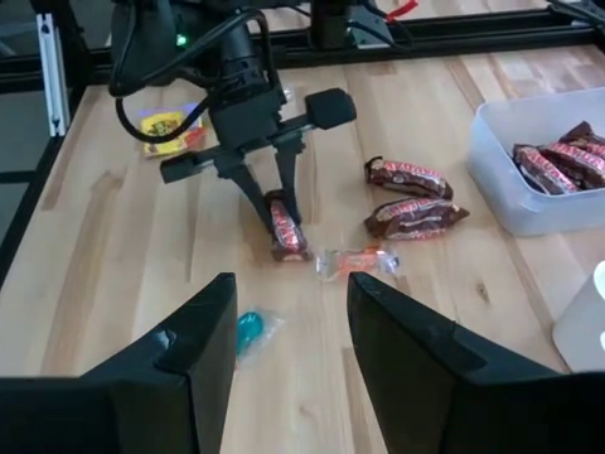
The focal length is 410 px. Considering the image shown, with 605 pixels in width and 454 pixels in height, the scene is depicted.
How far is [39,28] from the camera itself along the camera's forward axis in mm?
493

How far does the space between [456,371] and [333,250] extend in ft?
1.073

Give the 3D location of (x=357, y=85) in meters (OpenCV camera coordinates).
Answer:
(0.073, -0.191, 0.560)

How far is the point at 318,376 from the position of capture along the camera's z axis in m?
0.325

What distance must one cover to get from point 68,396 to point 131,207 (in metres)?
0.436

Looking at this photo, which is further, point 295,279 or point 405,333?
point 295,279

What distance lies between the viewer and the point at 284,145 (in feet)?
1.194

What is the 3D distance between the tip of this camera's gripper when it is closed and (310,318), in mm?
253

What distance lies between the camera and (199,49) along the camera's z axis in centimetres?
29.4

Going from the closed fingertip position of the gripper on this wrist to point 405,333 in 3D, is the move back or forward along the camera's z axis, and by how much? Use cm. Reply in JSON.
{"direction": "back", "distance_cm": 3.3}

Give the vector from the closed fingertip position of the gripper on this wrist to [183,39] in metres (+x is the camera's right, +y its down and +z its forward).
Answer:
(-0.086, -0.152, 0.177)

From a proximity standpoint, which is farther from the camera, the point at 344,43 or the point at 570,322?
the point at 344,43

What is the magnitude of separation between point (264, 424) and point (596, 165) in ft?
1.284

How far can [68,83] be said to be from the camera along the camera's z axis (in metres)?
0.547

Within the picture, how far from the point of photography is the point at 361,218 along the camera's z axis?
42.1 cm

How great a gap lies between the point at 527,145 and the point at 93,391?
49.7 centimetres

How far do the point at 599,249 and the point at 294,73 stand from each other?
412 mm

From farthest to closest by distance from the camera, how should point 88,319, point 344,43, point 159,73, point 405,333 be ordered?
point 344,43, point 88,319, point 159,73, point 405,333

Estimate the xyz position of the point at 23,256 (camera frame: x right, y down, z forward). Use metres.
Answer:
(-0.285, 0.030, 0.394)

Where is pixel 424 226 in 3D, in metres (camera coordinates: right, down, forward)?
(0.113, -0.001, 0.396)

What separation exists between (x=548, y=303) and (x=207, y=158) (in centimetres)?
31.8

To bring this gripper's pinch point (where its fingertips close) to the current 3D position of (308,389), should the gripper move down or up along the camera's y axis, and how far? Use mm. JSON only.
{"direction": "down", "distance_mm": 107}

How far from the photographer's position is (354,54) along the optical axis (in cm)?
58.6

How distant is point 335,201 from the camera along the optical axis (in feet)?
1.430

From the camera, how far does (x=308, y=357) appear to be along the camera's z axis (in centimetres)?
33.4

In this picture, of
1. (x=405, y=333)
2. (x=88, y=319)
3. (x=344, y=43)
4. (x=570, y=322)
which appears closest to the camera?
(x=405, y=333)

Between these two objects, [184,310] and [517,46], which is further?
[517,46]
